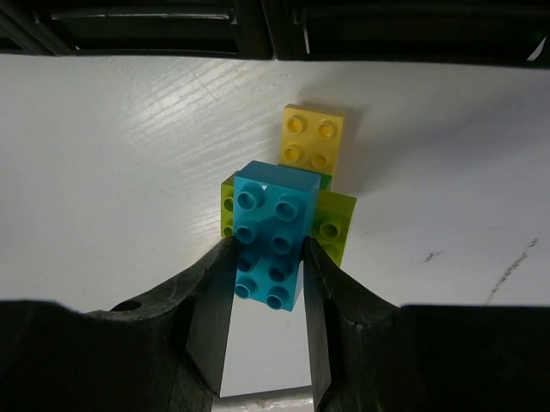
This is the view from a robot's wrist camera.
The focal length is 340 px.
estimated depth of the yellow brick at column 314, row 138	17 centimetres
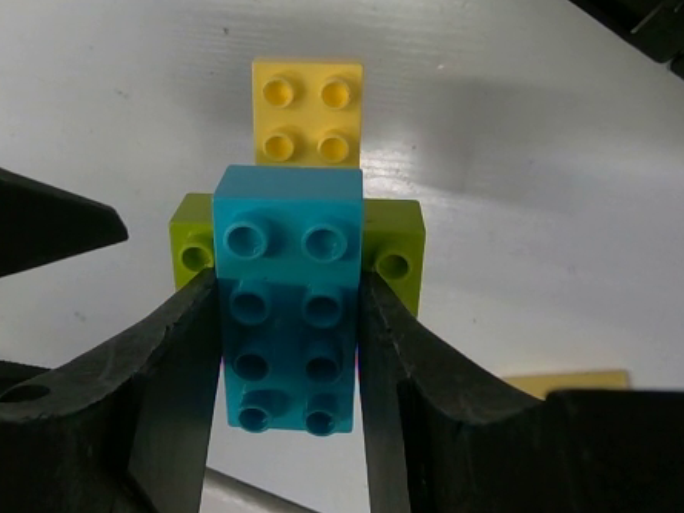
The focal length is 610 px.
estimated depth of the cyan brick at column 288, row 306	14 centimetres
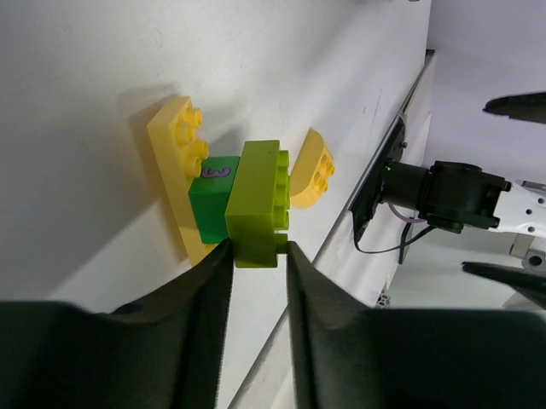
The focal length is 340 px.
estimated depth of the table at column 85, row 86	12 centimetres
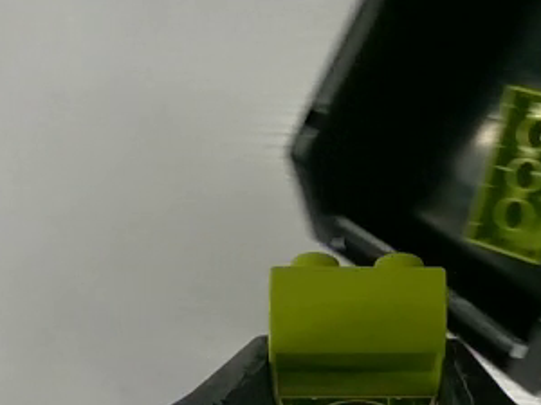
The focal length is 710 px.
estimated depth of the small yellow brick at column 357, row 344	13 centimetres
